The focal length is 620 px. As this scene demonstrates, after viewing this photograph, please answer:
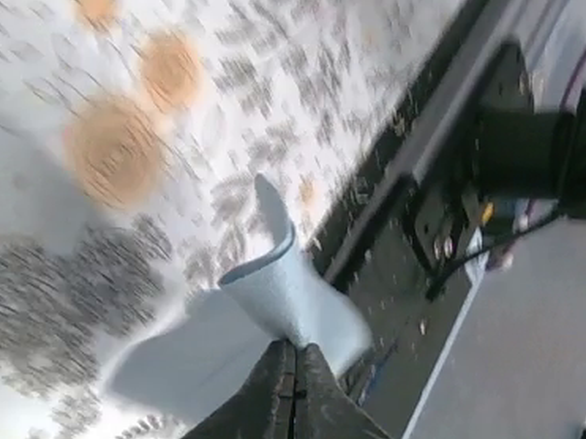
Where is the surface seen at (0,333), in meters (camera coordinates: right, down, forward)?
(-0.098, 0.038, 0.204)

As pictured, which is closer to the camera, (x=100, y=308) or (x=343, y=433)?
(x=343, y=433)

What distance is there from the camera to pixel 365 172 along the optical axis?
1.177 feet

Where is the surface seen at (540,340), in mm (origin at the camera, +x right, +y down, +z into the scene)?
(243, 118, 590)

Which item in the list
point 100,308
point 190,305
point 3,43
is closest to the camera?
point 3,43

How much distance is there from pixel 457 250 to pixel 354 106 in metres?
0.14

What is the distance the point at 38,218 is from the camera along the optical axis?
0.700 ft

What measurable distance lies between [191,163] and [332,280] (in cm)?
11.9

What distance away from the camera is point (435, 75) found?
1.349 feet

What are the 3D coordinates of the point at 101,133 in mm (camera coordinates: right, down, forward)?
(-70, -31, 231)

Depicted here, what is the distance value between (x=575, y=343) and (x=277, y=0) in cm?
55.2

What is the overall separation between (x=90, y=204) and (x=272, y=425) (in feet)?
0.52

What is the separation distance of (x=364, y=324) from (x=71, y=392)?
18.4cm

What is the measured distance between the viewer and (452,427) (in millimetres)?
455

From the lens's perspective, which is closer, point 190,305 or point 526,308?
point 190,305

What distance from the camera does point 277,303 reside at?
0.15 metres

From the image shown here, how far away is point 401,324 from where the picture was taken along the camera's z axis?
390mm

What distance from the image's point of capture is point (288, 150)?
0.31 meters

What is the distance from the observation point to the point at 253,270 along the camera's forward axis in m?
0.15

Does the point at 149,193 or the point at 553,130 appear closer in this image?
the point at 149,193

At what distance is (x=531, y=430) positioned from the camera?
588mm

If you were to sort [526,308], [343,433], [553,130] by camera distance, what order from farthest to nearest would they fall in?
[526,308] > [553,130] > [343,433]

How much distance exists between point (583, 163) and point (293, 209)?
0.18 meters
